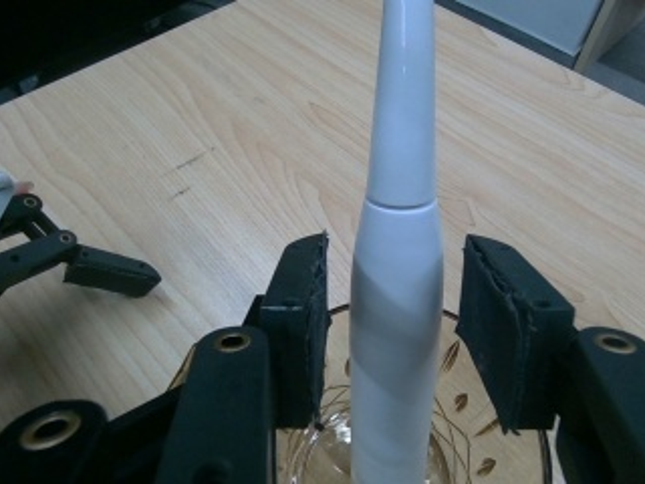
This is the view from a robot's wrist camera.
- Tell me the distance between the camera and point [406, 446]. Report lengths in inches.
- 4.2 inches
- What's the z-distance of point [517, 275] from the camera? Report lengths in inches.
- 3.1 inches
- Is point [579, 394] more than 1.5 inches from where the picture was taken?
- yep
- Along the viewing direction, how far away is point [250, 444]? Report lengths in inches.
- 2.0 inches
- which one is more distant point [559, 335] or point [325, 170]
- point [325, 170]
- Measure the straight-line distance from point [406, 446] to point [325, 170]. Report lengths in inches.
- 8.3 inches
- how far point [517, 275] from point [559, 335]
Report lengths in inches.
- 0.6 inches
- What's the camera depth reading for point [583, 245]? Report lengths in inches.
- 9.9 inches
